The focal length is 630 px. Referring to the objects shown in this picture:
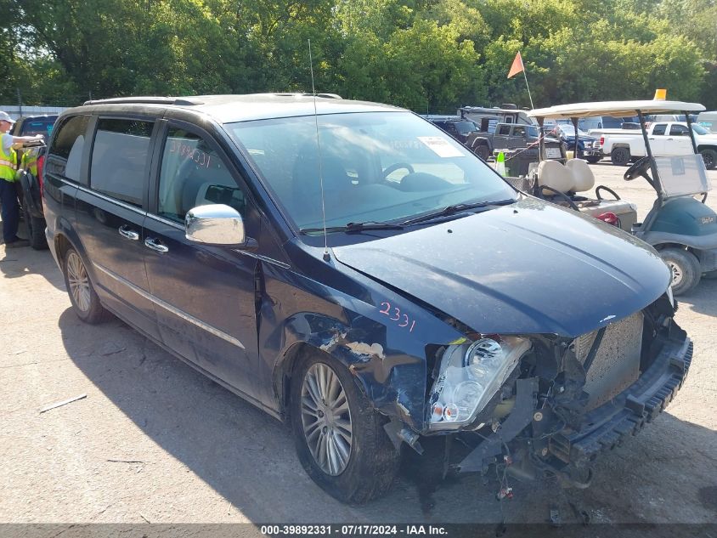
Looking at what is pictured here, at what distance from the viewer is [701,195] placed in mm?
6647

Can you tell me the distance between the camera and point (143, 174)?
420 centimetres

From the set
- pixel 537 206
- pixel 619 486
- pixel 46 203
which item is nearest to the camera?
pixel 619 486

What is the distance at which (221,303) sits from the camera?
3494mm

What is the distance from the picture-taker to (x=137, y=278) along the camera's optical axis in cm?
430

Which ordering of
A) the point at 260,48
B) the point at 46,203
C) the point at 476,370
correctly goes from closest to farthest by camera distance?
the point at 476,370 → the point at 46,203 → the point at 260,48

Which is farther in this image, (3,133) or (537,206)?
(3,133)

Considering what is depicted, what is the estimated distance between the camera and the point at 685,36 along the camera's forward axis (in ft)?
169

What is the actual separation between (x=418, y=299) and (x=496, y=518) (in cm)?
115

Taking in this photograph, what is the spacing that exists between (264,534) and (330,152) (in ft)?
6.88

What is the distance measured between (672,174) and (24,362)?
6.30 m

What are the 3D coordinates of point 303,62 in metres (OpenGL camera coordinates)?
(-2.42, 9.10, -27.59)

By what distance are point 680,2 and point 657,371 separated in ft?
218

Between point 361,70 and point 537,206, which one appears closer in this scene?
point 537,206

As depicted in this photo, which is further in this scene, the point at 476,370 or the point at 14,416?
the point at 14,416

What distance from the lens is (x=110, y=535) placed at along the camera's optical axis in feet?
9.66

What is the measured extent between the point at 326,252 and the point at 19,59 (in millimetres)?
26492

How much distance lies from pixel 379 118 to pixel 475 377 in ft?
7.37

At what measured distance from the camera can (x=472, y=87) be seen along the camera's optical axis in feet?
120

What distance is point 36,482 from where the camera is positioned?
133 inches

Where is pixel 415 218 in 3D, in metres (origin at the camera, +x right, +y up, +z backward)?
(0.32, 0.28, -3.45)

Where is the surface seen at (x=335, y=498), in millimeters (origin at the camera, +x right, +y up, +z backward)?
(-113, -1113, -3037)

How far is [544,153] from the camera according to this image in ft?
23.7
